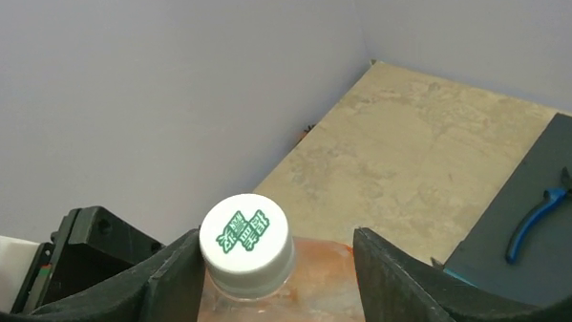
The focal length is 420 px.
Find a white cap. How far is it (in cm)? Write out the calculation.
Location: (246, 240)
Endpoints: (231, 197), (264, 296)
Apparent size = √((264 − 231)² + (296 − 197)²) = 104 px
Actual size ≈ 3.3 cm
Depth = focal length × actual size / apparent size = 420 × 3.3 / 104 = 13.3 cm
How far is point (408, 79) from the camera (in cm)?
80.5
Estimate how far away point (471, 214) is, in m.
0.580
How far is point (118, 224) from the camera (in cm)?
22.0
